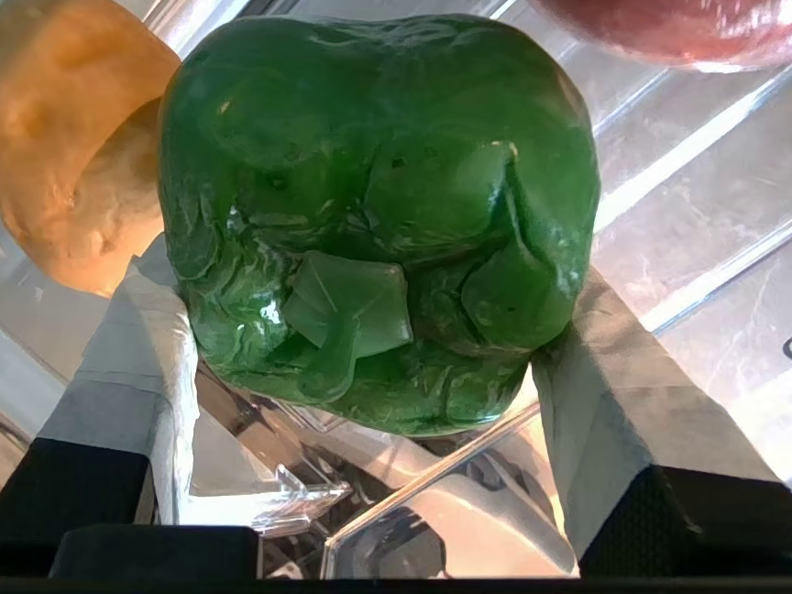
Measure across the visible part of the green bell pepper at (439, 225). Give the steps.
Actual size ~ 6.4 cm
Opposite edges: (165, 229), (593, 223)
Apparent size = sqrt((593 - 165)**2 + (229 - 223)**2) = 428 px
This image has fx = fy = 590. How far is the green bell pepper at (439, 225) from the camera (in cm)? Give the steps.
Distance from the camera = focal length * actual size / apparent size = 590 * 6.4 / 428 = 8.8 cm
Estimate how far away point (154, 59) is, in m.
0.148
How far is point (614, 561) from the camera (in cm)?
7.3
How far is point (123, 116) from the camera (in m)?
0.140
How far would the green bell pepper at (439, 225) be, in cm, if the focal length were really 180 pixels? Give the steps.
Distance from the camera = focal length * actual size / apparent size = 180 * 6.4 / 428 = 2.7 cm
